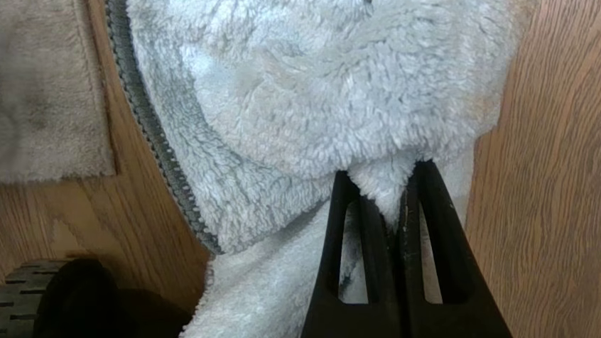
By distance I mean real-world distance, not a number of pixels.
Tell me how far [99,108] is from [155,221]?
13.3cm

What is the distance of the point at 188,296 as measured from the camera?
0.56 metres

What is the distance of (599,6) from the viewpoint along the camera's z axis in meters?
0.37

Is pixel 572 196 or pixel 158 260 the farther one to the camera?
pixel 158 260

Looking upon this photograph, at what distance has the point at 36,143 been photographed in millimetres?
499

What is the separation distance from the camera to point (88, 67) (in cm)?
46.0

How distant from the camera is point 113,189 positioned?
511 mm

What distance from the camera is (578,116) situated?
0.40 metres

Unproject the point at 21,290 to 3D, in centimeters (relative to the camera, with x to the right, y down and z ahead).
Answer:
(-26.5, 11.7, 46.0)

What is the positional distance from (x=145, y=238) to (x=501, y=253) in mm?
396

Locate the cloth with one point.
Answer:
[318, 62]

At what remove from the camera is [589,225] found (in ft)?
1.47

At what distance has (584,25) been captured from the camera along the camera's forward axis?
37.4 centimetres

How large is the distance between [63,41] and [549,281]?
0.56m

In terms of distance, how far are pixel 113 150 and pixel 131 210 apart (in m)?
0.07

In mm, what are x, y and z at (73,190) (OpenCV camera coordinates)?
(-243, 24, 518)
